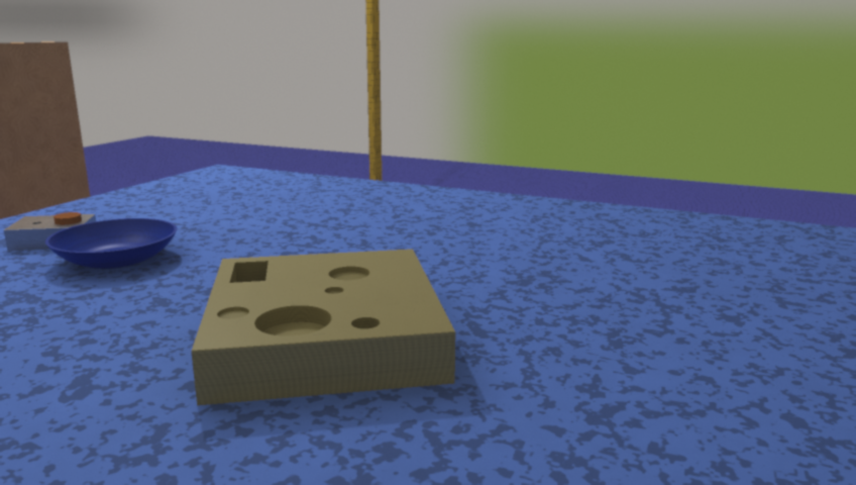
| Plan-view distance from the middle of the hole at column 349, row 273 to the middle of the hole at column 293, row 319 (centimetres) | 10 |
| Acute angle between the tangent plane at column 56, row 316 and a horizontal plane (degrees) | 0 |
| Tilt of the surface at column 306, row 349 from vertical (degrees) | 0 |
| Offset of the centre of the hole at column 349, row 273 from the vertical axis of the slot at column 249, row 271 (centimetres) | 9 |
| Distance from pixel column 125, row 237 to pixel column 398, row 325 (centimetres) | 45 |
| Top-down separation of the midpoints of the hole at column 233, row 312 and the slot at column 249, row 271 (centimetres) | 9 |
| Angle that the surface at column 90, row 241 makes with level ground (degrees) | 39 |
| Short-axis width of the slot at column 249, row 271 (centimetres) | 3 |
